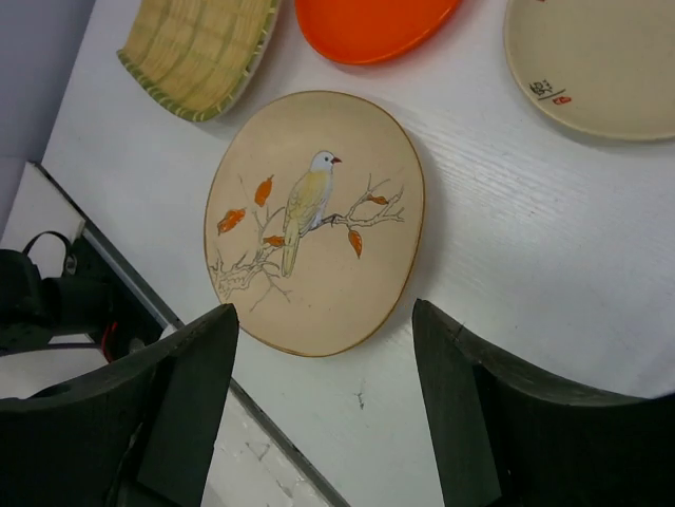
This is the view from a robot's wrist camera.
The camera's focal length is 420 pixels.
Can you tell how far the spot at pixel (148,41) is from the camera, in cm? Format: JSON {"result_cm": 43.2}
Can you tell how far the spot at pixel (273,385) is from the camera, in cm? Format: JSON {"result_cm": 34.9}
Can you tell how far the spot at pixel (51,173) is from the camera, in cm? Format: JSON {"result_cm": 57.3}
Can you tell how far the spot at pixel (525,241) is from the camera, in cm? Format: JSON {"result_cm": 25.3}
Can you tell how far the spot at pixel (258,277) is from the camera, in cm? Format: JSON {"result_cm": 35.0}
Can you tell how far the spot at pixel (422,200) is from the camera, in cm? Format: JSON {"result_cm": 26.8}
